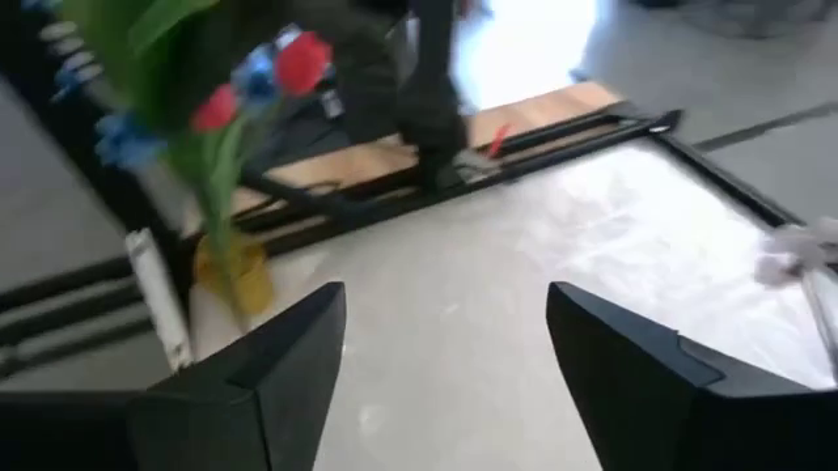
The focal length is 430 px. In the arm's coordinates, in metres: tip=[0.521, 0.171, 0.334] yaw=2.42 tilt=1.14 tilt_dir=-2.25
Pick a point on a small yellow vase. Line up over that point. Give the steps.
Small yellow vase: at (237, 279)
Going straight down, the gripper lands: below the image
Offset right in the image: about -0.233 m
Offset up in the image: about 0.222 m
Image right, in the arm's axes = (cos(yaw), sin(yaw)) = (cos(2.42), sin(2.42)) = (-0.751, 0.661)
Image up, in the arm's axes = (-sin(yaw), cos(yaw)) = (-0.661, -0.751)
Move = offset right * image right + offset up * image up = -0.233 * (-0.751, 0.661) + 0.222 * (-0.661, -0.751) = (0.028, -0.321) m
Goal = tip + move = (0.521, 0.171) + (0.028, -0.321) = (0.549, -0.150) m
Length of the move = sqrt(0.028^2 + (-0.321)^2) = 0.322 m
Lined up to begin with (within 0.02 m)? 0.322 >= 0.02, so no
